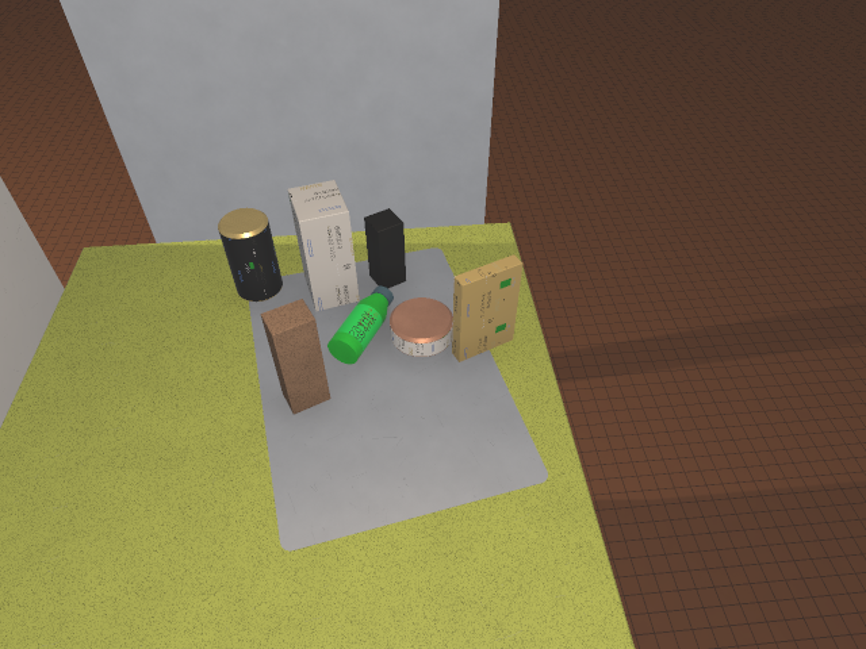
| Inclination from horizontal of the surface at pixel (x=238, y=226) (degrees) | 0 |
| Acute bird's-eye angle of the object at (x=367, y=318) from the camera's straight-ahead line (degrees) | 24 |
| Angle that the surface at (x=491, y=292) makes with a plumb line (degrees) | 0 |
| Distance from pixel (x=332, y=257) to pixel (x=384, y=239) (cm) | 7.7 |
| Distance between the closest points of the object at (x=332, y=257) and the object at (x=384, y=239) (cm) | 2.8 |
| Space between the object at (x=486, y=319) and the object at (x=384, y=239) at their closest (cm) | 15.5 |
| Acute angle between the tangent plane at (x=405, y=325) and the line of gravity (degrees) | 89 |
